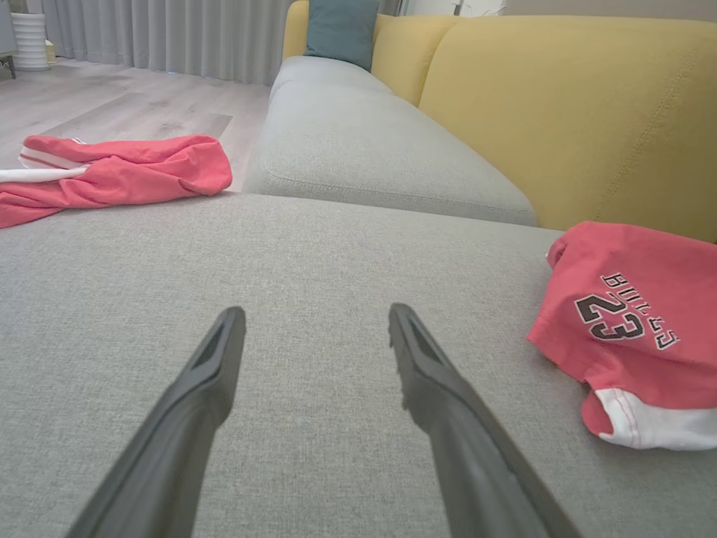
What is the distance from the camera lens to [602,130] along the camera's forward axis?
2.215ft

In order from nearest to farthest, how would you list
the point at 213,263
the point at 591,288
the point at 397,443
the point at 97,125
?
the point at 397,443 → the point at 591,288 → the point at 213,263 → the point at 97,125

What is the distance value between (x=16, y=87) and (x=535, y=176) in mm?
2850

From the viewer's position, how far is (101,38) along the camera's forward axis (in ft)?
9.77

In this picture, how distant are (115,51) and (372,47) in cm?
236.1

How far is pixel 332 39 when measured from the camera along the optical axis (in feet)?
7.98

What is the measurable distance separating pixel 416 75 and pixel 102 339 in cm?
171.8

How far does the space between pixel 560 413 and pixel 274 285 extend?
213mm

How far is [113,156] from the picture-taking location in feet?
1.19

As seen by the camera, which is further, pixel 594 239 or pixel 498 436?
pixel 594 239

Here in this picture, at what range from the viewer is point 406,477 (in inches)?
7.35

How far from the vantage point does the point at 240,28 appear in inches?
123.20

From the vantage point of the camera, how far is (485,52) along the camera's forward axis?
1.11 m

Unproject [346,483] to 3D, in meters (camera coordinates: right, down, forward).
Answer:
(-0.006, 0.107, 0.178)

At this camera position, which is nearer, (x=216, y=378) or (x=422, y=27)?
(x=216, y=378)

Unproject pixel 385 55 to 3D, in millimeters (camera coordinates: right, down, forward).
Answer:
(154, -1243, 2190)

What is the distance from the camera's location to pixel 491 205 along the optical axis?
0.70 metres

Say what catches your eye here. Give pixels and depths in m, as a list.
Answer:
- mustard-yellow upholstered backrest (585, 112): 0.715 m
- teal cushion (342, 30): 2.433 m
